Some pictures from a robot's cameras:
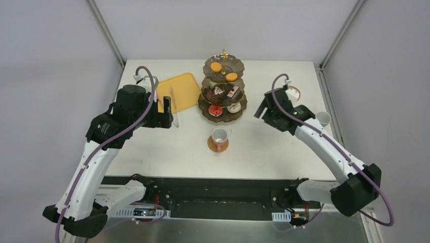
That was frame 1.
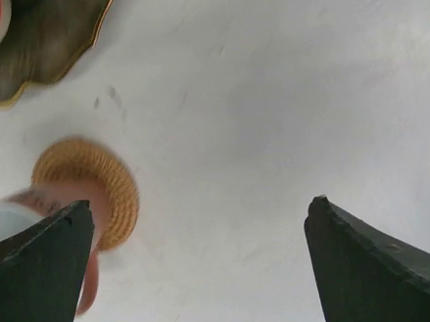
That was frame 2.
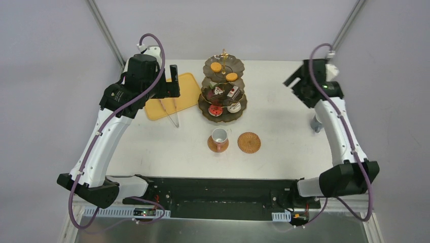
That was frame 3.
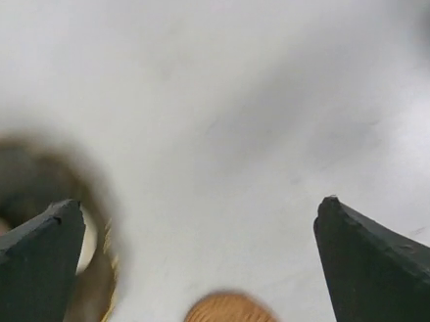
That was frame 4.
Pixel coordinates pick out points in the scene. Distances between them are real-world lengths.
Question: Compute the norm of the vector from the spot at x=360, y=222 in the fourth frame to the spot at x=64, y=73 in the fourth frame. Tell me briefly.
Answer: roughly 0.399 meters

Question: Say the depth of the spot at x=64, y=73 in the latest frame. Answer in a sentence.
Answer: Its depth is about 0.444 meters.

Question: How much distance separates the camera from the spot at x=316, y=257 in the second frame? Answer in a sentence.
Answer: It's about 0.139 meters away.

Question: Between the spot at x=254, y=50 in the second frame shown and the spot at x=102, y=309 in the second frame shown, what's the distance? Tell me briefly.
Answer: About 0.263 meters apart.

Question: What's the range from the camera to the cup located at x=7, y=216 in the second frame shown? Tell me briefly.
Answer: Maybe 0.262 meters.

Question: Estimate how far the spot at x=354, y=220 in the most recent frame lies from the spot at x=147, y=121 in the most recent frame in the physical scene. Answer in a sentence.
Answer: That's roughly 0.325 meters.

